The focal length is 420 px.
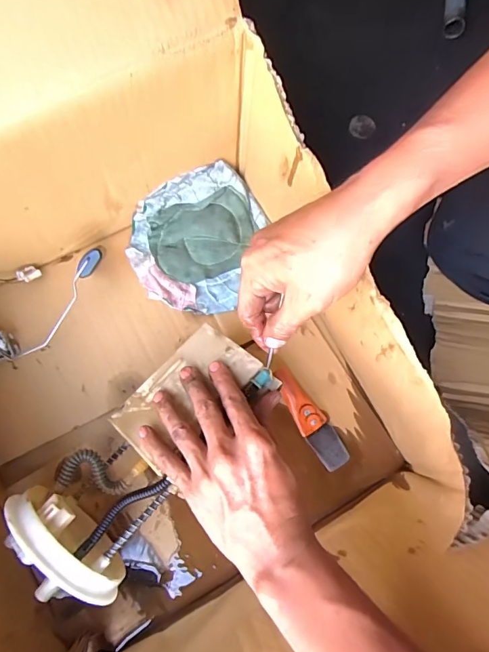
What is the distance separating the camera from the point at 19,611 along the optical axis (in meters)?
0.358

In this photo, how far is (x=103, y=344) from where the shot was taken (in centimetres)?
47.3

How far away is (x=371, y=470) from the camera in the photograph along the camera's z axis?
0.449m

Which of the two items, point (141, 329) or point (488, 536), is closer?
point (488, 536)

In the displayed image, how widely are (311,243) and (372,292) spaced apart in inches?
4.67

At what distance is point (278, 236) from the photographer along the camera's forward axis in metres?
0.296

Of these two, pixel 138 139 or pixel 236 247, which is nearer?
pixel 138 139

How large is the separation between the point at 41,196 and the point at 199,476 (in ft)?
1.007

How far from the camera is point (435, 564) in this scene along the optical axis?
334 millimetres

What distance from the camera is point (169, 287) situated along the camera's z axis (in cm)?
48.4

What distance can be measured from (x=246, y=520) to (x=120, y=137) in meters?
0.354

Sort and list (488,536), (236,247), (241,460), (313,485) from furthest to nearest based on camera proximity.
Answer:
1. (236,247)
2. (313,485)
3. (488,536)
4. (241,460)

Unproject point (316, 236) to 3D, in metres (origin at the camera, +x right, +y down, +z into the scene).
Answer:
(0.047, -0.057, 0.284)

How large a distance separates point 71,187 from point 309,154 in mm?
230

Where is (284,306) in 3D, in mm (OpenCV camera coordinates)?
(29, -14, 318)

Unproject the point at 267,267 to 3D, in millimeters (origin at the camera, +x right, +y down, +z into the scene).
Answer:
(16, -40, 299)

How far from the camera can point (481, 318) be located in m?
0.510

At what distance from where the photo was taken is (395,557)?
1.168 ft

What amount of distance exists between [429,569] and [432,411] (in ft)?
0.423

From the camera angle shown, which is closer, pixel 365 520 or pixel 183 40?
pixel 183 40

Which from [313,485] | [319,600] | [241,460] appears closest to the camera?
[319,600]

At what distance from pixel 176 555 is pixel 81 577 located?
0.123 m

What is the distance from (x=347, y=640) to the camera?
0.776 ft
